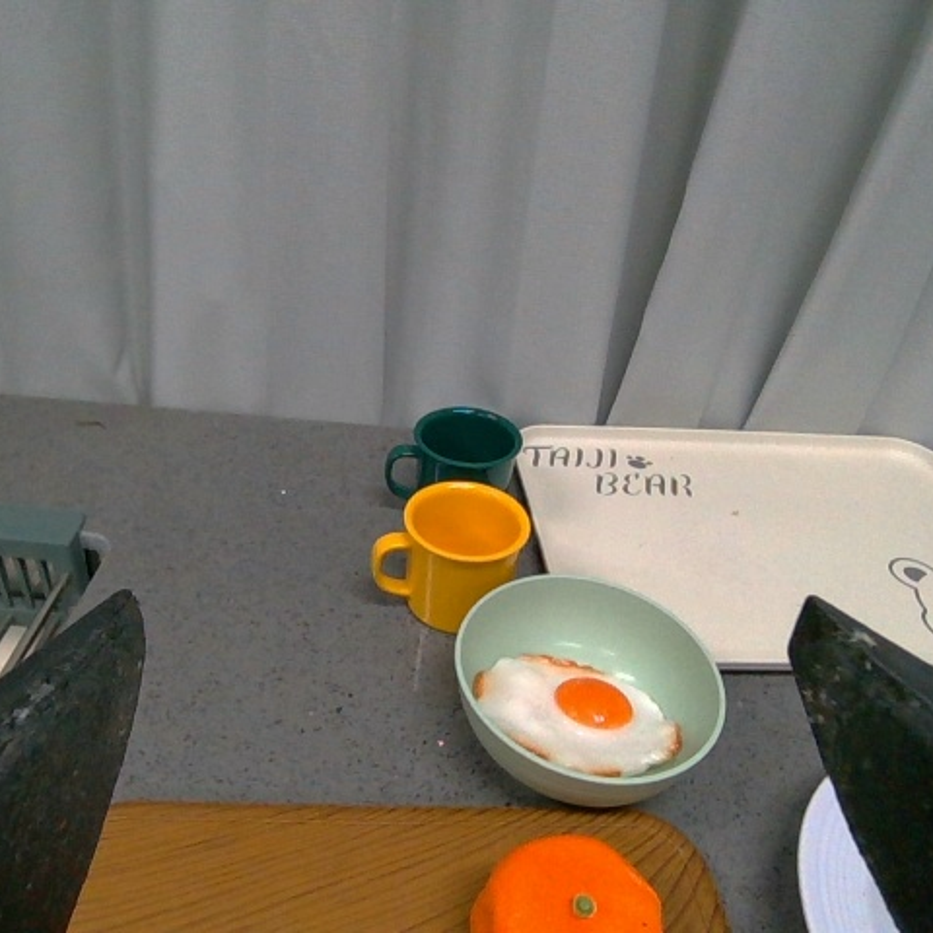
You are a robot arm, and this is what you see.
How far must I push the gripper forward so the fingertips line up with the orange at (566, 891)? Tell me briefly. Around 8.8 cm forward.
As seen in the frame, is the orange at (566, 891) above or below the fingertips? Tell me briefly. The orange at (566, 891) appears below the fingertips in the frame.
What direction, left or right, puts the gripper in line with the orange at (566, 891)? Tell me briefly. Right for the orange at (566, 891).
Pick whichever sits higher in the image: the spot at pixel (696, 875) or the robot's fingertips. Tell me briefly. The robot's fingertips are higher in the image.
